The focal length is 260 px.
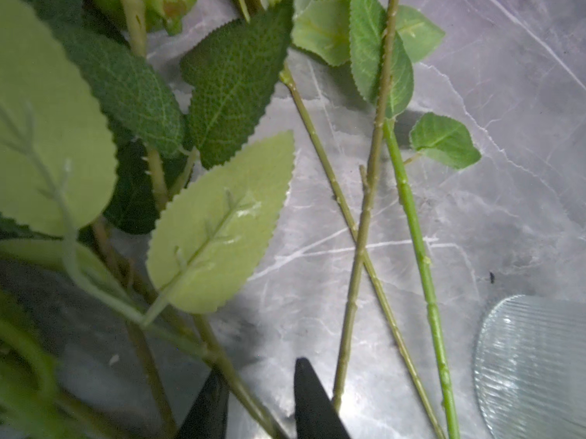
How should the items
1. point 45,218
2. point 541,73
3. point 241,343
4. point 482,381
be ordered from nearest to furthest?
point 45,218, point 241,343, point 482,381, point 541,73

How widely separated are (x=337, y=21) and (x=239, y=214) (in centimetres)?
12.0

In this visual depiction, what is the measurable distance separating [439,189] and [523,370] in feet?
0.352

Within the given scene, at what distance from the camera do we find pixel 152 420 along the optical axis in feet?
0.299

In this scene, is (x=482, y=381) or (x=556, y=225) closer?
(x=482, y=381)

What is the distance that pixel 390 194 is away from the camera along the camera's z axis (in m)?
0.152

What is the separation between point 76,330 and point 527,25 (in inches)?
13.76

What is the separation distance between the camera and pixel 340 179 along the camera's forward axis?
141 mm

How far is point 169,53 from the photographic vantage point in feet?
0.380

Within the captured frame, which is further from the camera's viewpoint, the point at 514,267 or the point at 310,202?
the point at 514,267

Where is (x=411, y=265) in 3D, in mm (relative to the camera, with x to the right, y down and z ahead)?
(64, 24, 151)

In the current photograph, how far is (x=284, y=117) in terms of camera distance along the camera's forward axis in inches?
5.27

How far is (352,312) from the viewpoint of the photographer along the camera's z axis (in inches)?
5.14

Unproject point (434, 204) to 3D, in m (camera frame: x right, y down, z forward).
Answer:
(0.082, -0.008, 0.164)

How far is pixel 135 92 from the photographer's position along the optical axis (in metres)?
0.073

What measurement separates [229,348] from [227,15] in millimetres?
149

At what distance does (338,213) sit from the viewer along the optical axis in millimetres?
138

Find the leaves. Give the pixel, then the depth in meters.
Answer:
(221,228), 0.075 meters
